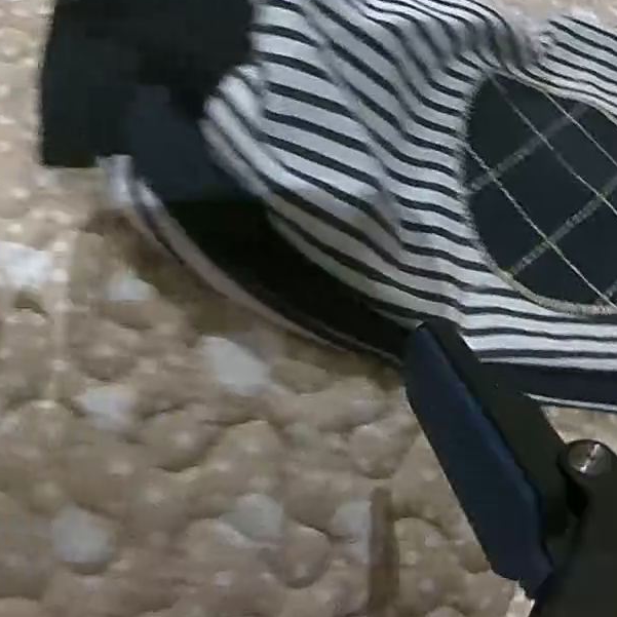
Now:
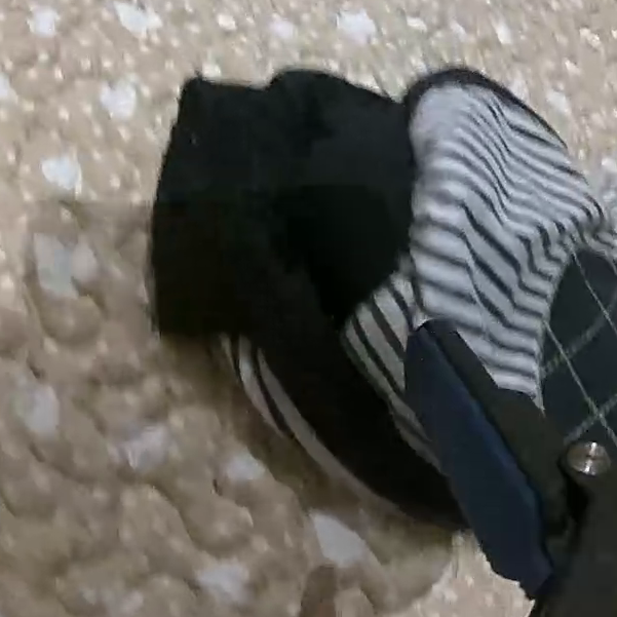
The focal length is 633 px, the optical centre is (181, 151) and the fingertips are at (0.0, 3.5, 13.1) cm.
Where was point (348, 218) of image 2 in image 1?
[197, 29]
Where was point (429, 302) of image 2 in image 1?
[277, 80]
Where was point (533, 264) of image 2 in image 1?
[425, 70]
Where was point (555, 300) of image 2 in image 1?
[472, 118]
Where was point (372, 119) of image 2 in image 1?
out of view
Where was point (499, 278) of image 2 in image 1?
[373, 71]
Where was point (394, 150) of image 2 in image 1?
out of view
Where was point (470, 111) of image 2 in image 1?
out of view
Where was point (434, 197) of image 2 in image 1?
out of view
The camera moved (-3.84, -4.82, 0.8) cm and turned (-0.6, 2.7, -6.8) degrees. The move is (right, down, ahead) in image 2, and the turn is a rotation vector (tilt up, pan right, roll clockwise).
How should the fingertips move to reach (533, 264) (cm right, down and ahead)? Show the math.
Match in image 1: (425, 70)
Lens distortion: too large to triangulate
Depth by eye ≈ 14.9 cm
Right of the camera ≈ 9.5 cm
Down from the camera ≈ 3.0 cm
From the fingertips = (right, down, depth) − fingertips = (9.5, 3.0, 14.9) − (0.0, 3.5, 13.1) = (9.5, -0.5, 1.8) cm
Between the fingers? no
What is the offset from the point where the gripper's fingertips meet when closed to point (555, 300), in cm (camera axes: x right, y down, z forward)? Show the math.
Match in image 1: (472, 118)
Lens distortion: too large to triangulate
Depth by eye ≈ 16.7 cm
Right of the camera ≈ 11.6 cm
Down from the camera ≈ 4.6 cm
From the fingertips = (right, down, depth) − fingertips = (11.6, 4.6, 16.7) − (0.0, 3.5, 13.1) = (11.6, 1.1, 3.6) cm
Between the fingers? no
